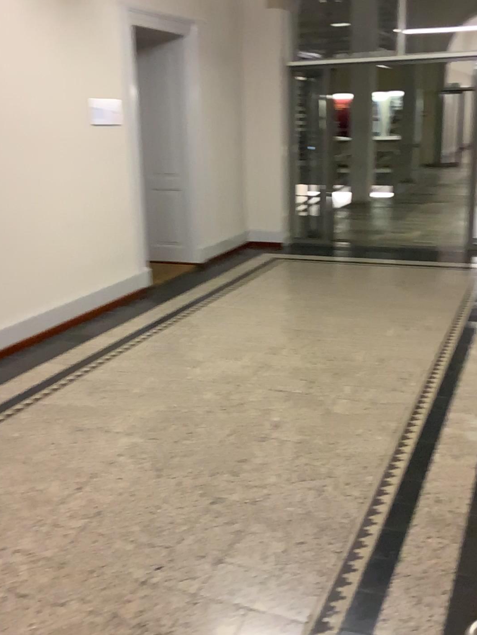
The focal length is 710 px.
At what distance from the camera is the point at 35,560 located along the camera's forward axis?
269 centimetres

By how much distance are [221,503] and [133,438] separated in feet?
2.54

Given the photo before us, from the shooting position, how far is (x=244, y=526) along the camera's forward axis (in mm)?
2851

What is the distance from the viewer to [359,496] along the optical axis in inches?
120

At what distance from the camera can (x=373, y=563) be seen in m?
2.59

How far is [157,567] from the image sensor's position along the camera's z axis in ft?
8.60

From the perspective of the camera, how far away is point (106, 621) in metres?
2.36

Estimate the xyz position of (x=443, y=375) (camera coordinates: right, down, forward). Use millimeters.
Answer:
(1250, 350, 4325)

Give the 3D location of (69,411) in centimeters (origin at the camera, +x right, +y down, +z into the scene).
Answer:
(-93, 52, 397)

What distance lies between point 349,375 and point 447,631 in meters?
2.24

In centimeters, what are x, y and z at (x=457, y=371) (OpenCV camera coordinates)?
(135, 33, 437)

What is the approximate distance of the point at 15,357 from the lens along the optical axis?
15.9 ft

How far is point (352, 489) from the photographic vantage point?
10.2 ft

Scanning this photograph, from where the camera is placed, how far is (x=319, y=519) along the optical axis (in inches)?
114
